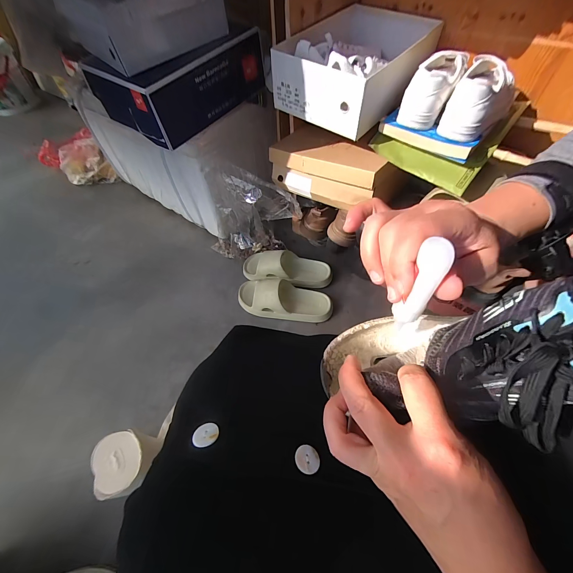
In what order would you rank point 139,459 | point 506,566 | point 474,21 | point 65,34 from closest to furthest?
point 506,566
point 139,459
point 474,21
point 65,34

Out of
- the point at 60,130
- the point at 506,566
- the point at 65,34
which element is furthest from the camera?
the point at 60,130

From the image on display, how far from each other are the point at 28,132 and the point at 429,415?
196.0 centimetres

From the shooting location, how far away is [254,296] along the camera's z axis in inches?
29.61

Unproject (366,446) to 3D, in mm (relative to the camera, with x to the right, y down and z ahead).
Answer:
(53, 106, 189)

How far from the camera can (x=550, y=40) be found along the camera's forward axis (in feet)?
1.601

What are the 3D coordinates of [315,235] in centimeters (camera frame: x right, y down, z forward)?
(8.2, -14.5, 80.9)

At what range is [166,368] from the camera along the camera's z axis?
2.303 ft

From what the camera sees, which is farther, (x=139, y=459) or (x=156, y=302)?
(x=156, y=302)

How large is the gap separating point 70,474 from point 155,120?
0.747m

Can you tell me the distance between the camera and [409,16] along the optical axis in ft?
1.868

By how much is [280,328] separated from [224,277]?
23.4 cm

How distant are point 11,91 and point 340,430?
6.425ft

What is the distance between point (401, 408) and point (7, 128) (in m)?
1.940

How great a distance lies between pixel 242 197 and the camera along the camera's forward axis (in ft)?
2.254

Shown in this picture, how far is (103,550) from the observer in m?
0.501

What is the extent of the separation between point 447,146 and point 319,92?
239mm

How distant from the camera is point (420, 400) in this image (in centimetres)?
18.3

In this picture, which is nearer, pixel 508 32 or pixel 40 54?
pixel 508 32

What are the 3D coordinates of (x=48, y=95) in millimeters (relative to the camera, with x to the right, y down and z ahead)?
(-1173, -943, 1407)

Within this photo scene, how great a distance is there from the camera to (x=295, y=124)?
0.661 m

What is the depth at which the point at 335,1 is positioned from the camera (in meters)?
0.592
